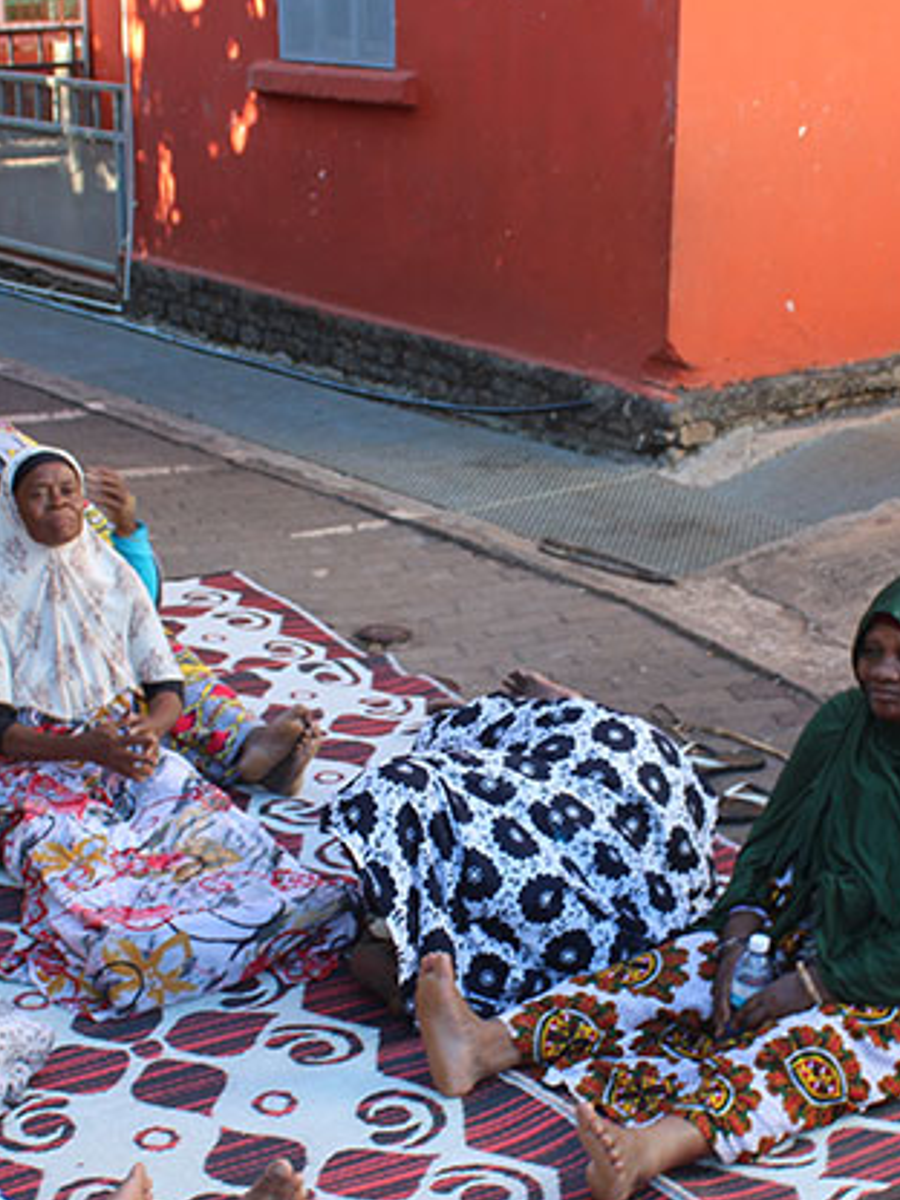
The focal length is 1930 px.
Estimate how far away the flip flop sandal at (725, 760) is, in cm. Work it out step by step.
Opposite edges: (684, 756), (765, 766)
True size: about 21.6 cm
Size in pixels = sqrt((765 - 684)^2 + (766 - 756)^2) = 82 px
Depth = focal length * true size / size in pixels = 1930 * 21.6 / 82 = 508.4 cm
